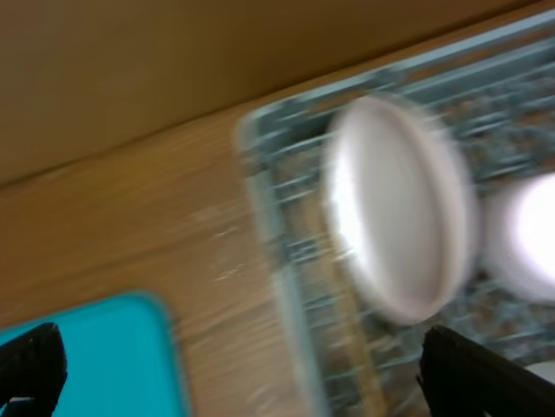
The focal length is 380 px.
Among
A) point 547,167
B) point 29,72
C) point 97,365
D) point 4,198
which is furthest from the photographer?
point 4,198

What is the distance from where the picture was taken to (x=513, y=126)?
417 mm

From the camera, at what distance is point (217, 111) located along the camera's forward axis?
0.51 m

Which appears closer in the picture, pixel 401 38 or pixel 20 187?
pixel 401 38

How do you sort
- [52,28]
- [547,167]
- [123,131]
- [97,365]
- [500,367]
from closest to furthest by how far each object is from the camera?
1. [500,367]
2. [52,28]
3. [547,167]
4. [97,365]
5. [123,131]

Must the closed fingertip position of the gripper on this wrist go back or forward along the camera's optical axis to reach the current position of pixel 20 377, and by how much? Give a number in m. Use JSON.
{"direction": "back", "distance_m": 0.023}

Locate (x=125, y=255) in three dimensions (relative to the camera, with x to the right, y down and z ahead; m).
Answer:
(-0.200, 0.062, 0.477)

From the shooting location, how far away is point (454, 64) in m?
0.39

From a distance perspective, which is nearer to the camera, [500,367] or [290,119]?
[500,367]

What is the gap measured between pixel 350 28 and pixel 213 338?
388mm

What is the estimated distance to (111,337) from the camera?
1.467ft

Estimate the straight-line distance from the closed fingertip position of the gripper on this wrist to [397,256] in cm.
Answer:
26.3

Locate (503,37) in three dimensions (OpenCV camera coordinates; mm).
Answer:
(210, -160, 369)

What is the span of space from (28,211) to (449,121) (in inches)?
22.46

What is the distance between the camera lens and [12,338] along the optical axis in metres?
0.47

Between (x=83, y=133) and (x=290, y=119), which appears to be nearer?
(x=290, y=119)

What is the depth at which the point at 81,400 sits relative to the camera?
0.43 meters

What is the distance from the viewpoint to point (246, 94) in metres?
0.49

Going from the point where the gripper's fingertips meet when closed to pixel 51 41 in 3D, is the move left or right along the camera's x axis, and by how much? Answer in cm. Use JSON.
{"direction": "left", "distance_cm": 19.9}

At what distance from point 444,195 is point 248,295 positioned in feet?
0.87

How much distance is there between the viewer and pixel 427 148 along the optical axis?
255 millimetres

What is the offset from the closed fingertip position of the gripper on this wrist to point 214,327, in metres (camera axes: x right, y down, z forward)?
(-0.065, 0.104, 0.341)

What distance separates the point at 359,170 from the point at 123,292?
32.5cm

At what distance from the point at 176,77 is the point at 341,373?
0.37 m

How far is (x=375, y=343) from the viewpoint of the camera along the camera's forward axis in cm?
39.7

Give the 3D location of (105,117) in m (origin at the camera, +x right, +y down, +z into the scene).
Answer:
(-0.215, -0.114, 0.451)

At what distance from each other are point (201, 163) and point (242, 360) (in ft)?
0.82
